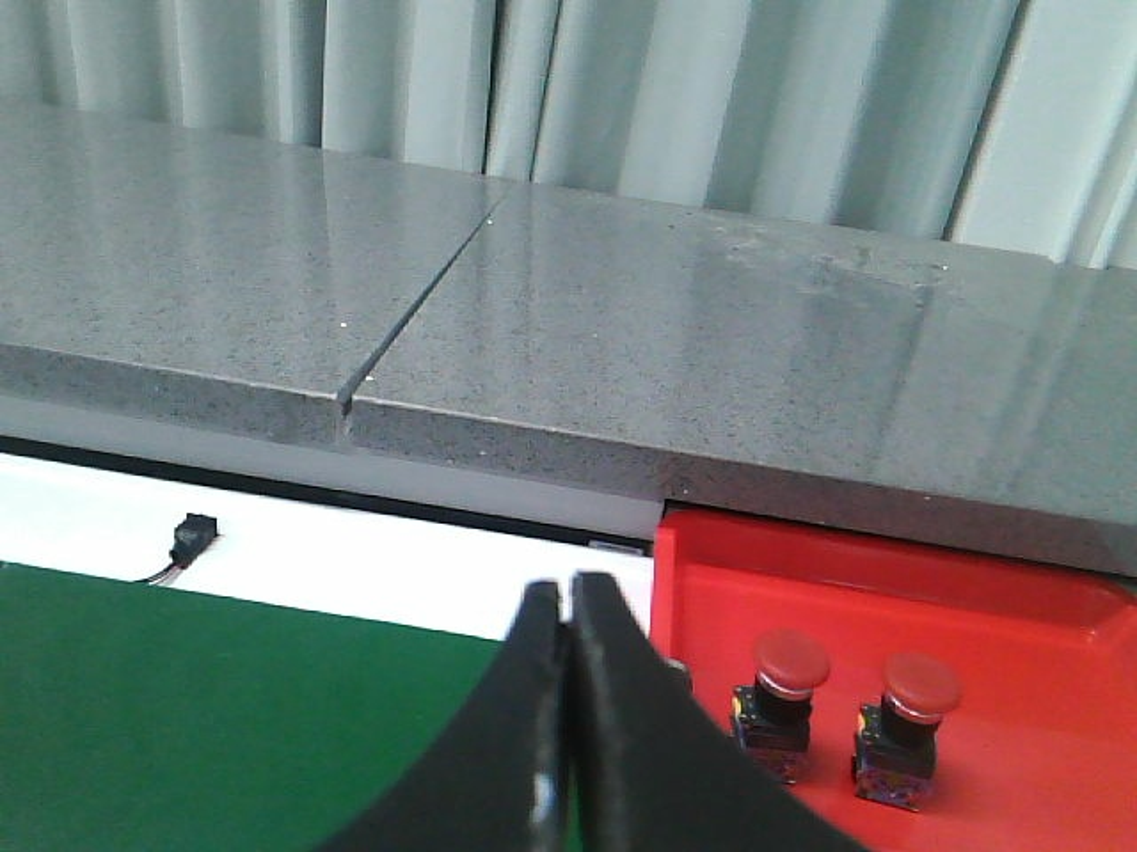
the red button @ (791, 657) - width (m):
0.036
